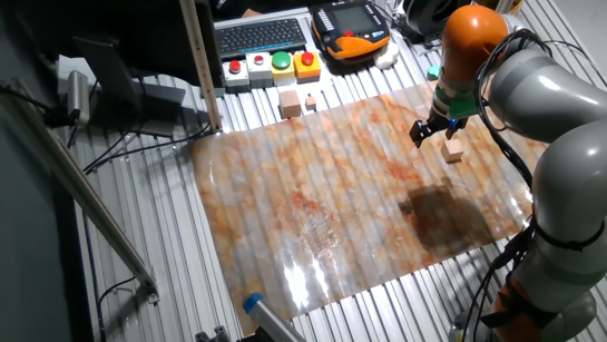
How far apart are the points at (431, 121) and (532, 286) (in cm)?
49.6
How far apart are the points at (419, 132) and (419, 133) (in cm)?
0.5
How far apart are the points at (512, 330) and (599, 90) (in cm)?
45.4
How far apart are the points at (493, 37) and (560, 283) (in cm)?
46.9
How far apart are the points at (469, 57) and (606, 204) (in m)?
0.407
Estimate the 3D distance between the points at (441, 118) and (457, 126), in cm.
12.3
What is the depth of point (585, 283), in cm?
86.4
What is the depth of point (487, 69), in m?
1.010
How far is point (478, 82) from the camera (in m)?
1.060
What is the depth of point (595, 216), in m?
0.743
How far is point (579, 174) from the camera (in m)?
0.703
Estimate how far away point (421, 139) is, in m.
1.289
